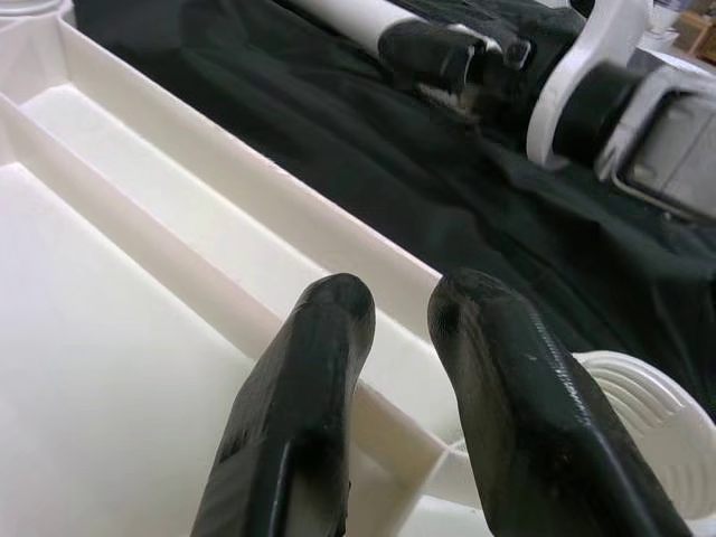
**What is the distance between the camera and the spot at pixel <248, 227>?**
Approx. 20.2 centimetres

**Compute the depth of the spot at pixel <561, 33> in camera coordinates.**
Approx. 21.1 centimetres

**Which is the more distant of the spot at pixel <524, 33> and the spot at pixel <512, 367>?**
The spot at pixel <524, 33>

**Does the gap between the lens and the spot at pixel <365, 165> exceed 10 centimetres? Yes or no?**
Yes

